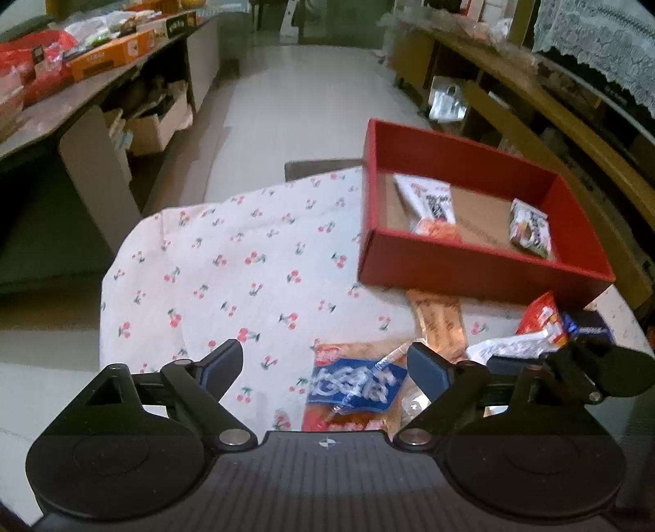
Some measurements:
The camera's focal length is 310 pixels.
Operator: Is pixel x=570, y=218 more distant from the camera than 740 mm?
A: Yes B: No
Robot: B
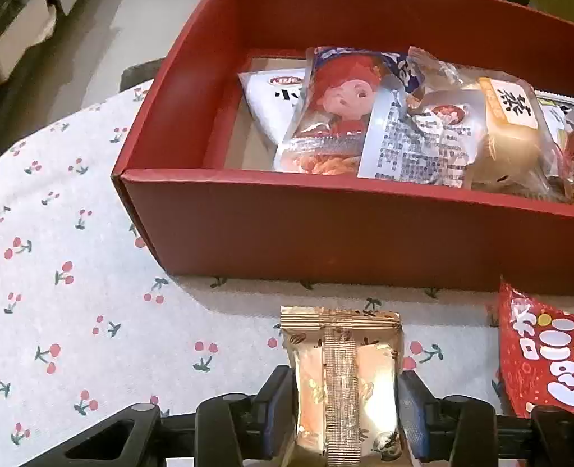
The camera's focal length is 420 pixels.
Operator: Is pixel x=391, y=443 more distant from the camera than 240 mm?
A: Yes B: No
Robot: B
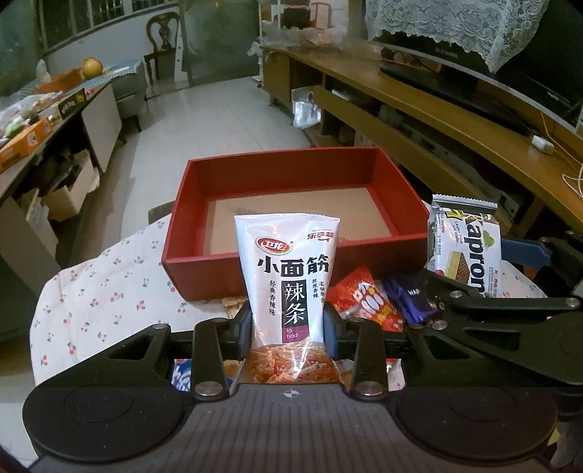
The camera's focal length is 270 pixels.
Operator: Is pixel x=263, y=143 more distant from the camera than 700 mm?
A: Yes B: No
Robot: A
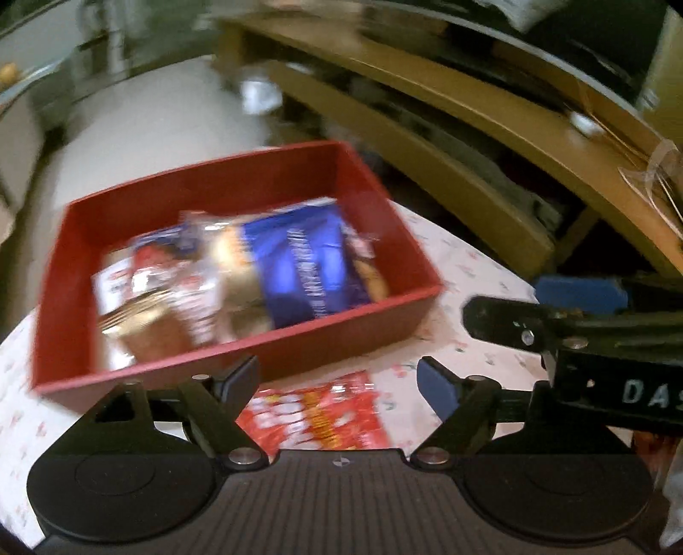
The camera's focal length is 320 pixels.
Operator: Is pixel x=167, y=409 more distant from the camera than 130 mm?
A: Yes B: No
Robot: B
